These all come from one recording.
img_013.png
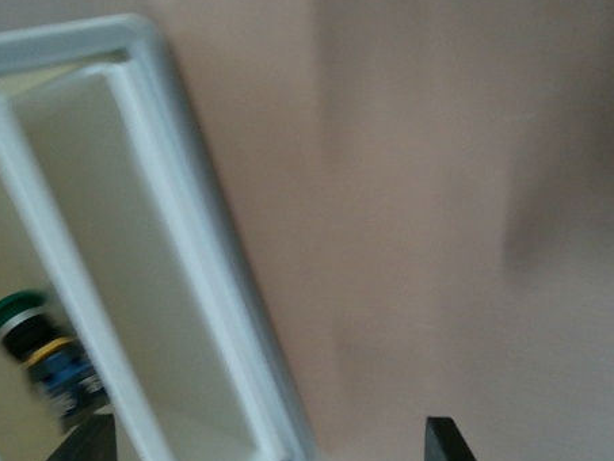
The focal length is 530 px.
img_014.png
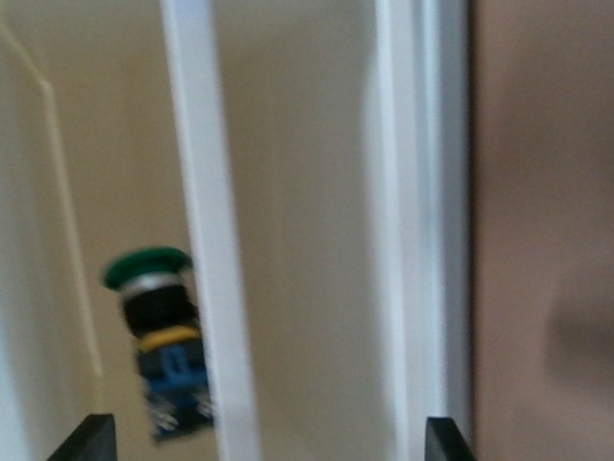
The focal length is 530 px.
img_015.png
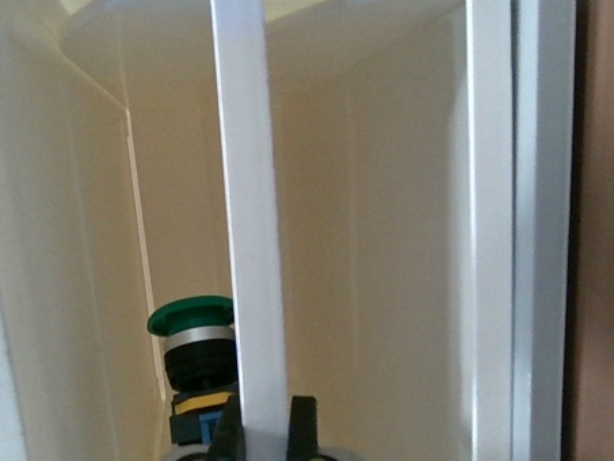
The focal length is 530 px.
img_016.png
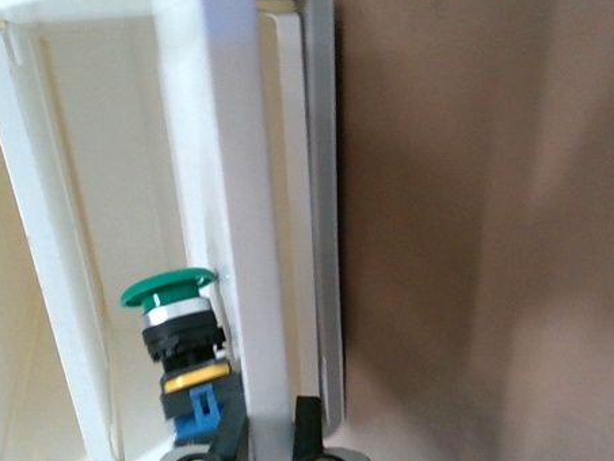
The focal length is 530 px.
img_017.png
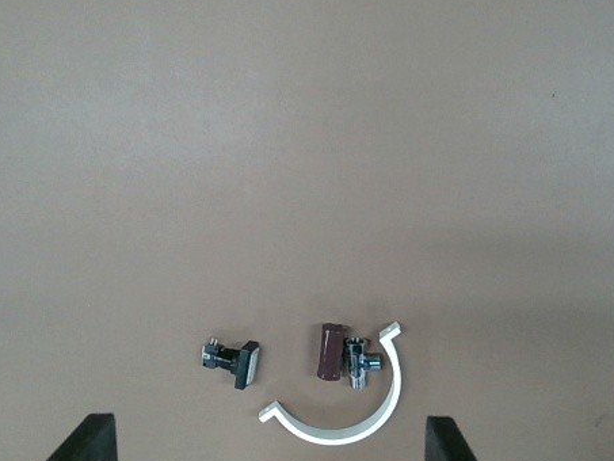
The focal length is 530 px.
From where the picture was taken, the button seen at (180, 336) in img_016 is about 7in away.
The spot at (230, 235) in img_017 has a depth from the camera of 24in.
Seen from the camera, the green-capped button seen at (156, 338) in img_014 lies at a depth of 8in.
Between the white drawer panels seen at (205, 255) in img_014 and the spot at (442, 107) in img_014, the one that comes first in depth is the white drawer panels seen at (205, 255) in img_014.
